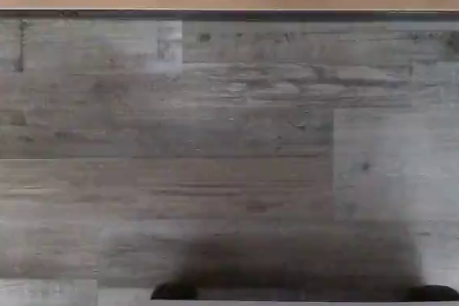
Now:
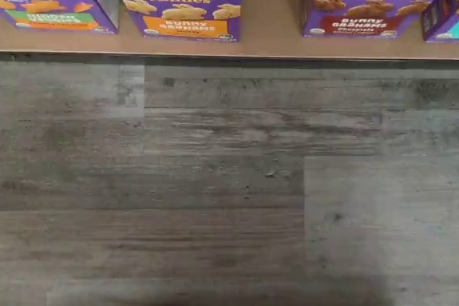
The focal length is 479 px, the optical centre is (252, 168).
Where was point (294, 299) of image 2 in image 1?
[323, 241]
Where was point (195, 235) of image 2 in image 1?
[230, 182]
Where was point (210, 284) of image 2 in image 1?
[244, 226]
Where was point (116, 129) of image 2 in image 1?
[156, 82]
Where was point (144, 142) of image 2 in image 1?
[183, 95]
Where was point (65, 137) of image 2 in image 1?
[110, 90]
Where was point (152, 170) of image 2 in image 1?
[190, 121]
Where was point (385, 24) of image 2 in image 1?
out of view
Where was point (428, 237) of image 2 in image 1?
[453, 186]
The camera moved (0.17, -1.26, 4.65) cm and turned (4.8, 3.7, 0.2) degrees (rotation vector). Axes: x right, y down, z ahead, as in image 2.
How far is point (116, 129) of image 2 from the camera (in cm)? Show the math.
In image 1: (156, 82)
Lens distortion: small
With the camera's turn undone = (156, 82) rotated by (-4.8, -3.7, -0.2) degrees = (124, 122)
Disparity in x = 124 - 116 = 8 px, too small to triangulate
Depth by eye ≈ 74.2 cm
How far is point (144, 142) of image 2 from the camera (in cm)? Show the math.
In image 1: (183, 95)
Lens distortion: small
With the camera's turn undone = (183, 95) rotated by (-4.8, -3.7, -0.2) degrees = (152, 135)
Disparity in x = 152 - 144 = 8 px, too small to triangulate
Depth by eye ≈ 74.2 cm
